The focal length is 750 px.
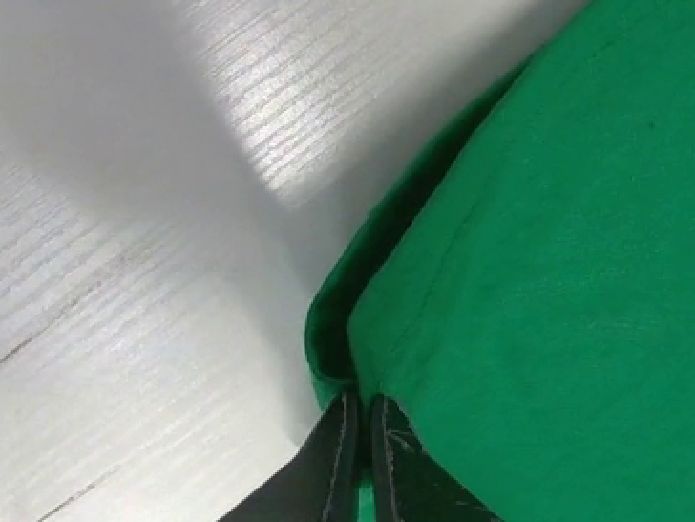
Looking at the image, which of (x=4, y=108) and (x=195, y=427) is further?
(x=195, y=427)

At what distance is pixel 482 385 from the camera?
19.6 cm

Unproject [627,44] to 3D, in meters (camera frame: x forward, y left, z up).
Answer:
(0.167, -0.062, 0.048)

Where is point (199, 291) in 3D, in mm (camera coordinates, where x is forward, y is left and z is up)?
(166, 34, -7)

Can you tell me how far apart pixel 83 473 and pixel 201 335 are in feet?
0.16

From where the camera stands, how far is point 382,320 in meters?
0.18

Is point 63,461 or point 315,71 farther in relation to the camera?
point 63,461

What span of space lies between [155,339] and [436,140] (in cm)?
7.7

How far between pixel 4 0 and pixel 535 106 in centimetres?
10.7

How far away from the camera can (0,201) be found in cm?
14.4

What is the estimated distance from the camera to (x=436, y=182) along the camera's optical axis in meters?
0.17

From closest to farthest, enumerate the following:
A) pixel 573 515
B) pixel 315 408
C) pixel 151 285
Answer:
pixel 151 285, pixel 315 408, pixel 573 515

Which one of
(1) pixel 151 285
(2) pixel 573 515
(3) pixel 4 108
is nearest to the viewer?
(3) pixel 4 108

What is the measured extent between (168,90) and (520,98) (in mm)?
75

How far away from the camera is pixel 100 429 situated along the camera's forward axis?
0.17m

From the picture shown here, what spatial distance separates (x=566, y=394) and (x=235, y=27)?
133 mm

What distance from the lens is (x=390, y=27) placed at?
0.15m

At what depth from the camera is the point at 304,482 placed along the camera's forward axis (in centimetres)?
9.4

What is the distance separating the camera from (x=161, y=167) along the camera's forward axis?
0.494 ft

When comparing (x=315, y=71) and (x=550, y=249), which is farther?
(x=550, y=249)

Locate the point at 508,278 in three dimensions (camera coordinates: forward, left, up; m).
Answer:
(0.184, -0.039, -0.005)

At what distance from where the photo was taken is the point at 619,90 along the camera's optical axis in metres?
0.17

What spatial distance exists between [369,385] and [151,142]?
74mm
